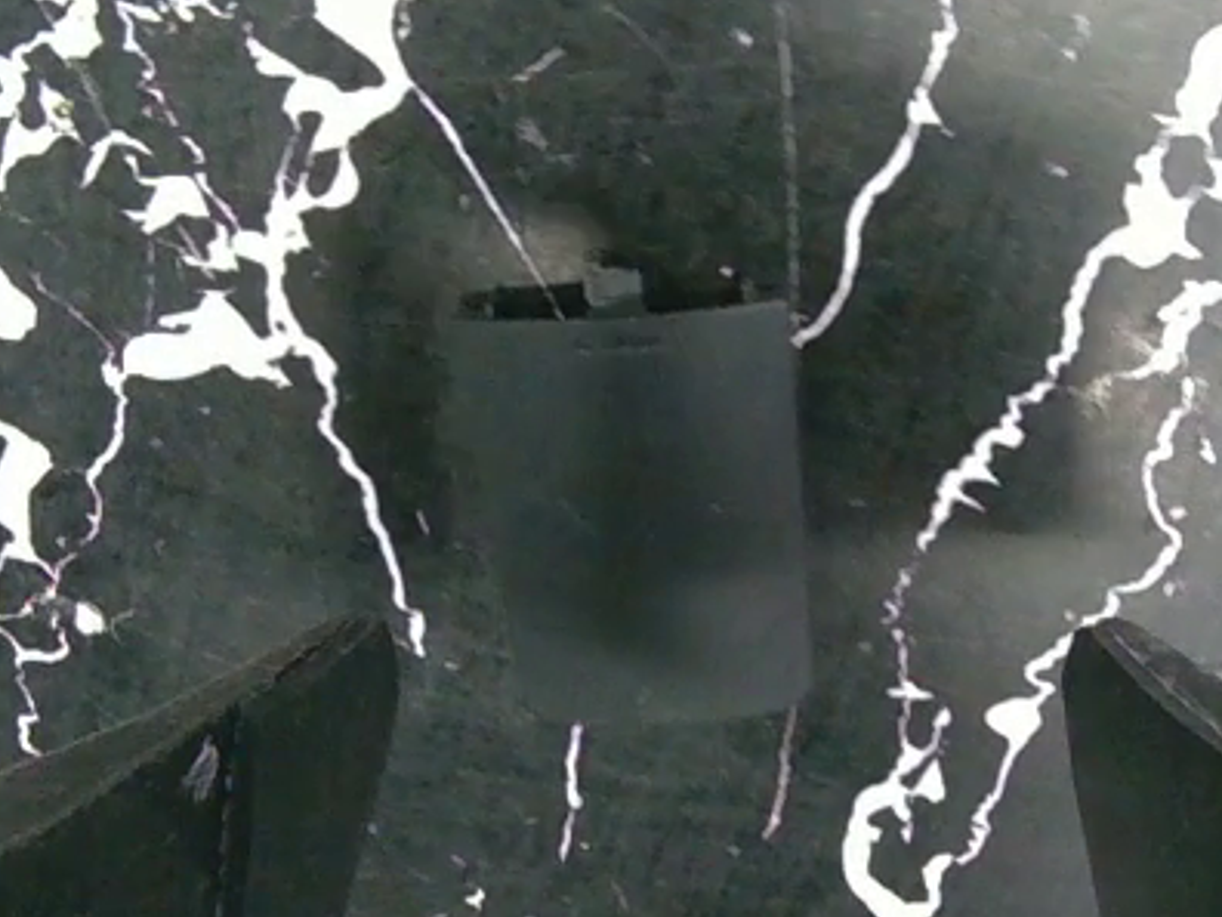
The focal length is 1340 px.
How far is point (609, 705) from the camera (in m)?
0.180
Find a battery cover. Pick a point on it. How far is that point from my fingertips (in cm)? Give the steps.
Where the fingertips would meet: pixel (721, 645), depth ≈ 14.9 cm
Battery cover: pixel (631, 504), depth ≈ 16.5 cm
Ahead = object depth - fingertip depth = 16.5 - 14.9 = 1.6 cm
Right of the fingertips ≈ -1.2 cm
Down from the fingertips ≈ -1.5 cm
Distance = sqrt(ahead^2 + right^2 + down^2) = sqrt(1.6^2 + (-1.2)^2 + (-1.5)^2) = 2.5 cm
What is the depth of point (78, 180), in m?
0.147
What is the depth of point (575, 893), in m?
0.196
